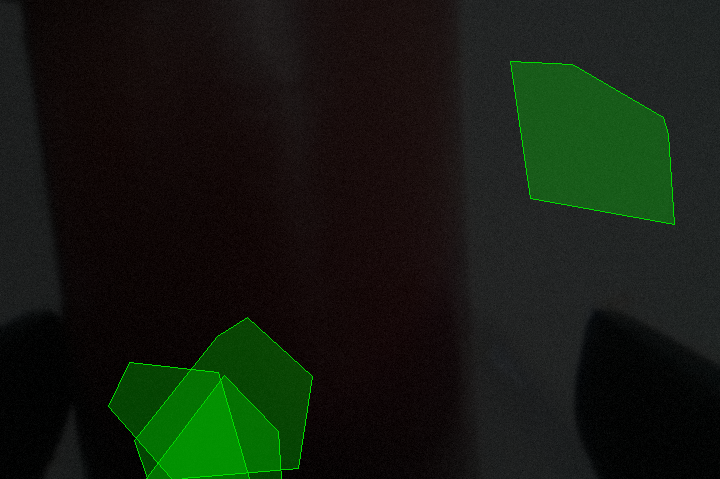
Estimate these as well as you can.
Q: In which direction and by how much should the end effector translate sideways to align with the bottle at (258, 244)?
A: left: 0.8 cm
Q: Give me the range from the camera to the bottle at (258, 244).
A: 8.6 cm
